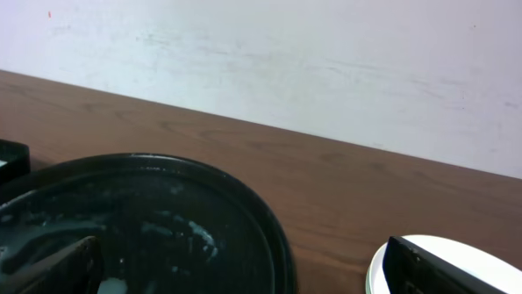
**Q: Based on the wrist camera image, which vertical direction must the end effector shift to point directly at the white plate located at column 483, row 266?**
down

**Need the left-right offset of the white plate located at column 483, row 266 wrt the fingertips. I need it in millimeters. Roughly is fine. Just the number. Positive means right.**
252

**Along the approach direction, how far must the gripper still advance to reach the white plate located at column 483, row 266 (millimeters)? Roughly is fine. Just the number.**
148

